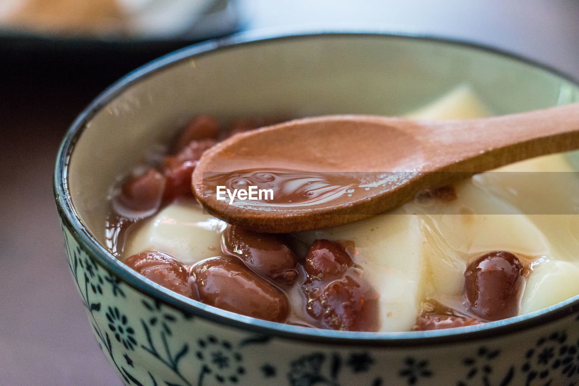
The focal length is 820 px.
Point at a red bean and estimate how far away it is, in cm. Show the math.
Location: (239, 289)
Endpoints: (192, 268), (288, 312)
Size in pixels = sqrt((288 - 192)**2 + (312 - 268)**2) = 106 px
Actual size ~ 1.9 cm
Distance from the camera = focal length * actual size / size in pixels = 820 * 1.9 / 106 = 14.7 cm
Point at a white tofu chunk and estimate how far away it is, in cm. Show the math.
Location: (179, 234)
Endpoints: (131, 237), (224, 227)
Size in pixels = sqrt((224 - 131)**2 + (237 - 227)**2) = 94 px
Actual size ~ 1.9 cm
Distance from the camera = focal length * actual size / size in pixels = 820 * 1.9 / 94 = 16.6 cm
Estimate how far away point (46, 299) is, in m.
0.185
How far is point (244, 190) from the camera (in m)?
0.163
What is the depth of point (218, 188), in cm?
16.3
